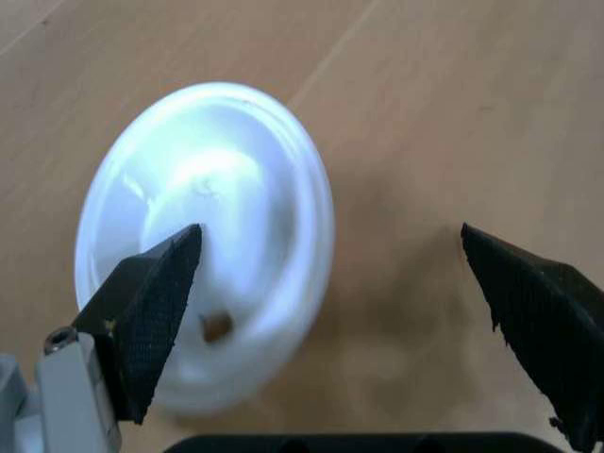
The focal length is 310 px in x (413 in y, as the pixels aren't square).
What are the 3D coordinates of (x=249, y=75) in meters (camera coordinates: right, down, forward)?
(-0.028, -0.066, 0.177)

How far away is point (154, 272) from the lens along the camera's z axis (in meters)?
0.088

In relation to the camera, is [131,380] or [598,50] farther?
[598,50]

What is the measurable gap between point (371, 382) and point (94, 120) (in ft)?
0.601

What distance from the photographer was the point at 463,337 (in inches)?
5.24

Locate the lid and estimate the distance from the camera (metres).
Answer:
[221, 216], 0.149 metres

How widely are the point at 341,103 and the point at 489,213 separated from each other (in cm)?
8.6

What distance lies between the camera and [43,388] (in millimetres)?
59

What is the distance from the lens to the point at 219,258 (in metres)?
0.145

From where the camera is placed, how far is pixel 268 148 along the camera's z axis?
14.6 cm

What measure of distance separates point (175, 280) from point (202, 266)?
4.4cm

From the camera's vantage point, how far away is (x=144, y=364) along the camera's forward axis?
3.20 inches

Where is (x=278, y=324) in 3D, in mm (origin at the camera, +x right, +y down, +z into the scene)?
(-8, 30, 127)

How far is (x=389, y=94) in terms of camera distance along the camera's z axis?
169mm

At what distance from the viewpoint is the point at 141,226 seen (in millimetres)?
145

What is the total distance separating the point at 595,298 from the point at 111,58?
0.781ft

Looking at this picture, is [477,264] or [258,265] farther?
[258,265]

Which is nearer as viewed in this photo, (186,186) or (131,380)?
(131,380)
